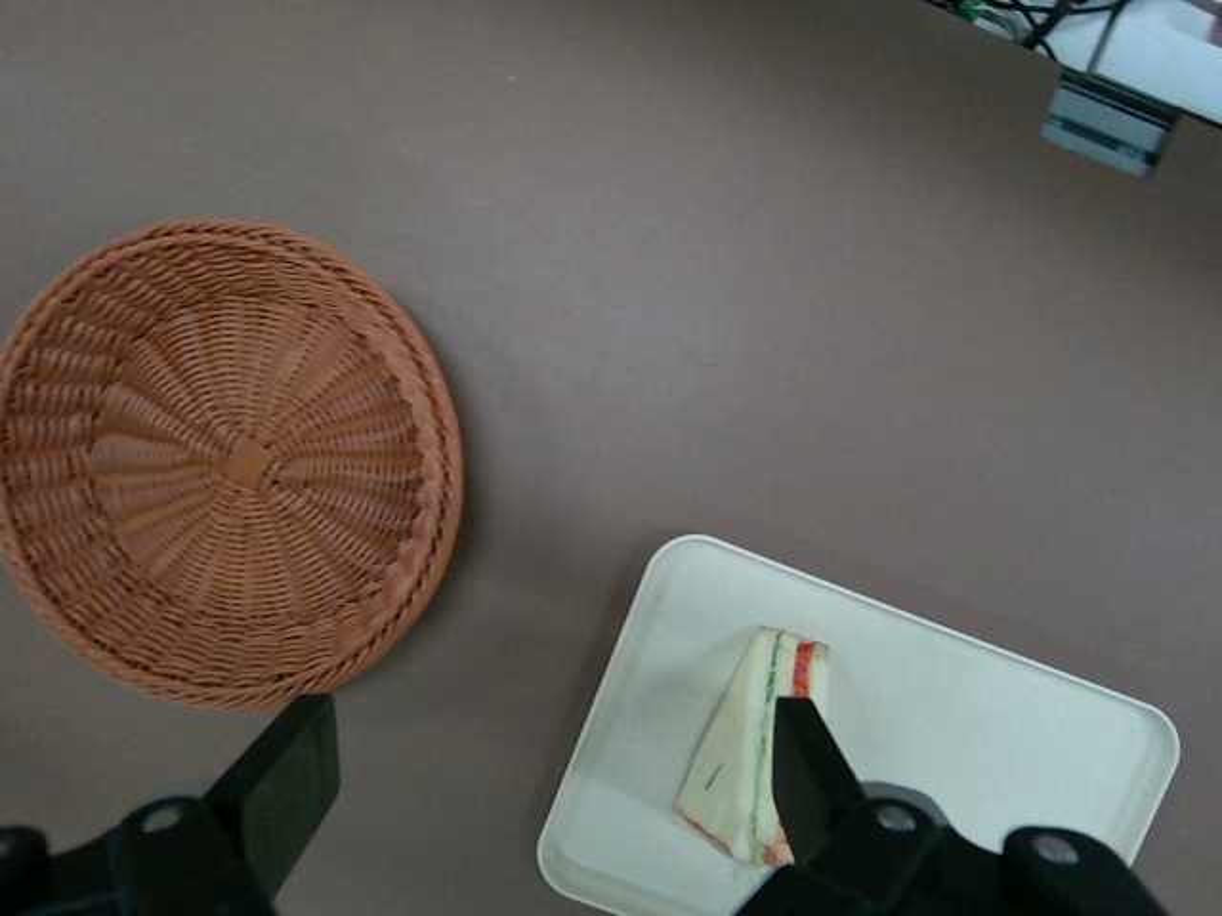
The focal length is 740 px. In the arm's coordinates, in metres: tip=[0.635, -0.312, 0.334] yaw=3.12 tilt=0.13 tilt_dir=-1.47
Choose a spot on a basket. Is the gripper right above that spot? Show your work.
Basket: at (226, 460)
Going straight down, the gripper lands at: (603, 526)
Error right in the picture ≈ -0.243 m
Error up in the picture ≈ 0.046 m
Picture right, in the arm's axes = (cos(yaw), sin(yaw)) = (cos(3.12), sin(3.12)) = (-1.000, 0.022)
Picture up, in the arm's axes = (-sin(yaw), cos(yaw)) = (-0.022, -1.000)
Move = error right × picture right + error up × picture up = -0.243 × (-1.000, 0.022) + 0.046 × (-0.022, -1.000) = (0.242, -0.051) m
Target = tip + move = (0.635, -0.312) + (0.242, -0.051) = (0.877, -0.363) m
Length of the move = √(0.242² + (-0.051)²) = 0.247 m
Lined up (within 0.02 m)? 0.247 ≥ 0.02, so no
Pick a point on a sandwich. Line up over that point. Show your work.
Sandwich: at (745, 754)
Going straight down, the gripper lands at: (603, 526)
Error right in the picture ≈ 0.083 m
Error up in the picture ≈ -0.126 m
Picture right, in the arm's axes = (cos(yaw), sin(yaw)) = (cos(3.12), sin(3.12)) = (-1.000, 0.022)
Picture up, in the arm's axes = (-sin(yaw), cos(yaw)) = (-0.022, -1.000)
Move = error right × picture right + error up × picture up = 0.083 × (-1.000, 0.022) + (-0.126) × (-0.022, -1.000) = (-0.080, 0.128) m
Target = tip + move = (0.635, -0.312) + (-0.080, 0.128) = (0.555, -0.184) m
Length of the move = √((-0.080)² + 0.128²) = 0.151 m
Lined up before the move (within 0.02 m)? 0.151 ≥ 0.02, so no
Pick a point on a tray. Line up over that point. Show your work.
Tray: at (953, 726)
Going straight down, the gripper lands at: (603, 526)
Error right in the picture ≈ 0.235 m
Error up in the picture ≈ -0.139 m
Picture right, in the arm's axes = (cos(yaw), sin(yaw)) = (cos(3.12), sin(3.12)) = (-1.000, 0.022)
Picture up, in the arm's axes = (-sin(yaw), cos(yaw)) = (-0.022, -1.000)
Move = error right × picture right + error up × picture up = 0.235 × (-1.000, 0.022) + (-0.139) × (-0.022, -1.000) = (-0.232, 0.144) m
Target = tip + move = (0.635, -0.312) + (-0.232, 0.144) = (0.403, -0.168) m
Length of the move = √((-0.232)² + 0.144²) = 0.273 m
Lined up before the move (within 0.02 m)? 0.273 ≥ 0.02, so no
